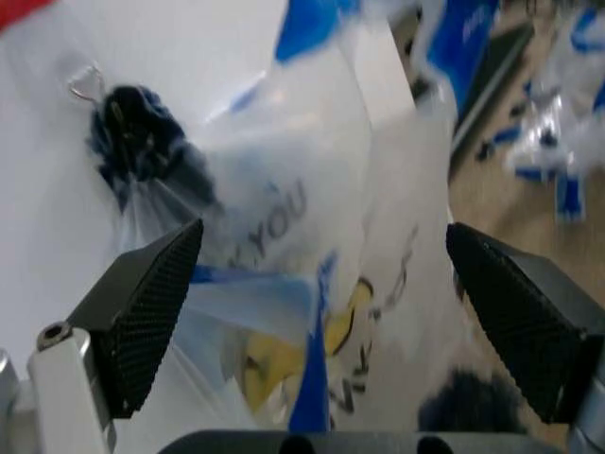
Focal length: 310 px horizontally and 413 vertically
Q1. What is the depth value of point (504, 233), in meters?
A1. 0.746m

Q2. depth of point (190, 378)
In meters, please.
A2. 0.212m

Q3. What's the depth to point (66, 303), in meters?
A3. 0.197m

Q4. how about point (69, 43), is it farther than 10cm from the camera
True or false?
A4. True

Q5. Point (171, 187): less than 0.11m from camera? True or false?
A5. False

